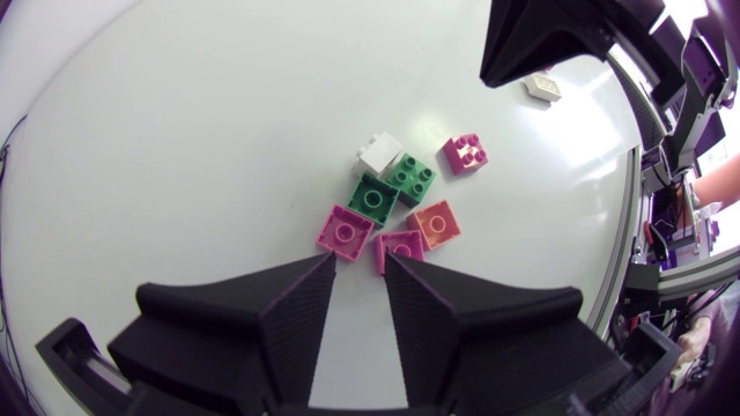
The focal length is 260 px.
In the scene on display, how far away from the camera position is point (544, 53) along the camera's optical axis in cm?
10.2

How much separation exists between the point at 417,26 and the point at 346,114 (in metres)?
0.195

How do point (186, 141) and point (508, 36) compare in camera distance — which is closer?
point (508, 36)

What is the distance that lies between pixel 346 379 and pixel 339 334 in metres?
0.040

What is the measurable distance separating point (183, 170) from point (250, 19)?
0.217 m

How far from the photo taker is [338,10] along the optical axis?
0.965ft

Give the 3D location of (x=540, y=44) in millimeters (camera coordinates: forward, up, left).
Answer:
(92, 71, -91)

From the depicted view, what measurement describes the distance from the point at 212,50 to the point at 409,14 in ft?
0.891

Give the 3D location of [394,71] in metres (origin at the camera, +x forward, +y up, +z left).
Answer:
(0.267, 0.128, -0.041)

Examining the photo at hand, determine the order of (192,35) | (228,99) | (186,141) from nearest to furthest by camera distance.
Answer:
(186,141)
(228,99)
(192,35)

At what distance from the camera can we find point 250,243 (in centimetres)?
18.8

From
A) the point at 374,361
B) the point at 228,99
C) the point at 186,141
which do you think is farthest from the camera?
the point at 228,99

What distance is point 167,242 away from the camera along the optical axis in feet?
0.574

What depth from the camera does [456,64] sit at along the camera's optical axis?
290 mm

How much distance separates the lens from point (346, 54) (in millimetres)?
265

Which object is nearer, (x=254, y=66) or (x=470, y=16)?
(x=254, y=66)

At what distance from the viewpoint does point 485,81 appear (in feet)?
0.468

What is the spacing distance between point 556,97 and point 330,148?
0.344 m

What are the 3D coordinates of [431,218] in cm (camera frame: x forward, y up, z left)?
(19.5, -2.4, -5.7)

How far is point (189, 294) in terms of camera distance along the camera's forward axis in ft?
0.155

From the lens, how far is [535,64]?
110 millimetres

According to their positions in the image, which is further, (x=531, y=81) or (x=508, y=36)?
(x=531, y=81)

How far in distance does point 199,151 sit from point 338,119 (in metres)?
0.132
